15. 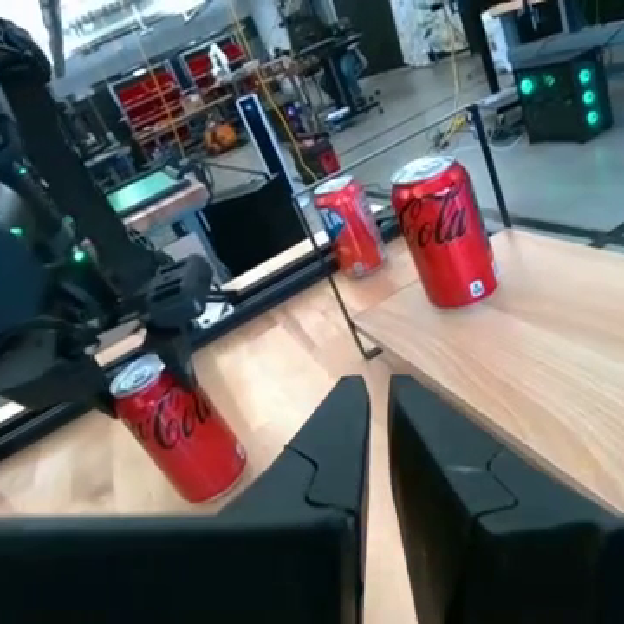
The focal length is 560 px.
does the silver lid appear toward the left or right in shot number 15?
Right.

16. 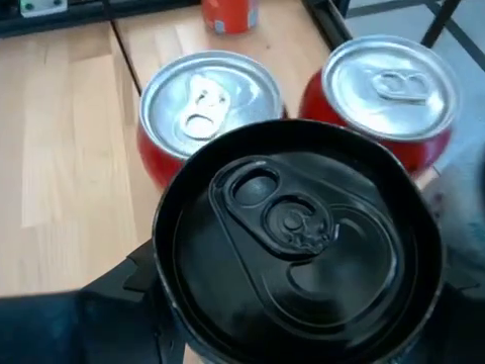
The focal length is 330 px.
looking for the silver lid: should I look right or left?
Right.

